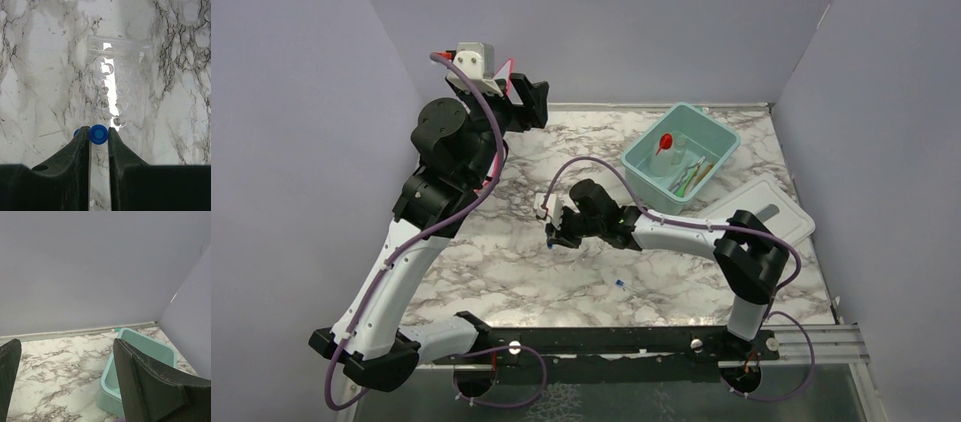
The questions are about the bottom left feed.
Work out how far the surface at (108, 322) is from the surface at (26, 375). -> 45.1 centimeters.
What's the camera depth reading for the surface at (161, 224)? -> 65.4 centimeters.
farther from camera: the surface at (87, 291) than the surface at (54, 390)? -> Yes.
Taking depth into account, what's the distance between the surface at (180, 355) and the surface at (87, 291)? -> 53.9 centimeters.
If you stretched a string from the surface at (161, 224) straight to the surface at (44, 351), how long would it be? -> 60.6 centimeters.
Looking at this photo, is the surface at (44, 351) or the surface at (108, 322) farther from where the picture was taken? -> The surface at (108, 322).
